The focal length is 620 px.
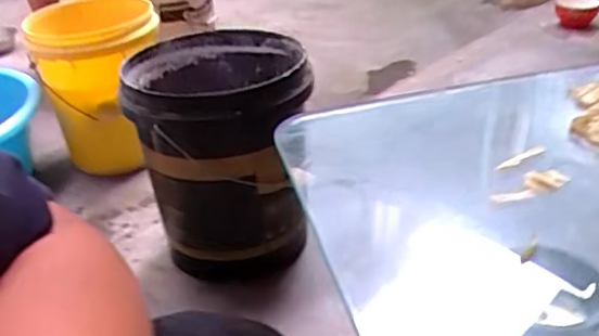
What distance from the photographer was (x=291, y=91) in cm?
85.7

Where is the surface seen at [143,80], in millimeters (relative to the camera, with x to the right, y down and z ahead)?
(-243, -136, 964)

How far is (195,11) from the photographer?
4.622 feet

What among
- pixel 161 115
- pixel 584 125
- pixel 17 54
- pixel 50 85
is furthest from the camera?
pixel 17 54

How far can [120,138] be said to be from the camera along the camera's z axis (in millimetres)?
1240

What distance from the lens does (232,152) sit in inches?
35.67

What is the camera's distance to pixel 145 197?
4.486 feet

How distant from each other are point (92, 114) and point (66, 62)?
0.114 m

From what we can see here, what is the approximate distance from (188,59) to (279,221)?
0.293m

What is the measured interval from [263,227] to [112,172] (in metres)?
0.559

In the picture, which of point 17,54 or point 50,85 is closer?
point 50,85

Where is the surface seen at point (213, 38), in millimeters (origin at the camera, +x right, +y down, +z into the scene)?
(-131, -197, 940)

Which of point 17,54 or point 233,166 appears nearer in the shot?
point 233,166

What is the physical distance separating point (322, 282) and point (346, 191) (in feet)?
1.217

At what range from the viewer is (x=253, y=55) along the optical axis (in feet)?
3.269

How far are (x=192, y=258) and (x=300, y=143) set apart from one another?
512 millimetres

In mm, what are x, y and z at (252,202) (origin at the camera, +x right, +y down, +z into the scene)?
(-70, 51, 921)

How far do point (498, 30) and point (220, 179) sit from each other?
58.67 inches

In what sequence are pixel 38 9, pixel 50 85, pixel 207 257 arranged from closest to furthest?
pixel 207 257
pixel 50 85
pixel 38 9

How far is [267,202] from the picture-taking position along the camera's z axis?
3.015 ft

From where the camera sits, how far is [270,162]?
34.41 inches

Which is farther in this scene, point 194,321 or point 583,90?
point 583,90

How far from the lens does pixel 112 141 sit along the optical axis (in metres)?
1.264
